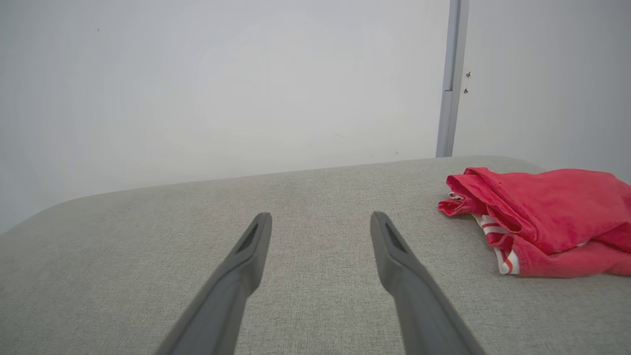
> What's the z-distance of the spot at pixel column 157, row 293 from the camera?
[a] 0.246 metres
[b] 0.134 metres
[c] 0.073 metres
[d] 0.040 metres
[a]
> Tell me the distance between the camera and the spot at pixel column 95, row 324.
[a] 0.227 metres
[b] 0.495 metres
[c] 0.104 metres
[d] 1.078 metres
[a]
> Tell me whether the spot at pixel column 115, row 65 is closer to the camera than the spot at pixel column 216, row 202.
[a] No
[b] Yes
[a]
> Need to know the nearer one: the spot at pixel column 148, row 319 or the spot at pixel column 302, row 48.
[a] the spot at pixel column 148, row 319
[b] the spot at pixel column 302, row 48
[a]
> what is distance of the spot at pixel column 191, row 128 to the camera
[a] 0.619 metres
[b] 1.276 metres
[c] 0.300 metres
[d] 0.146 metres
[a]
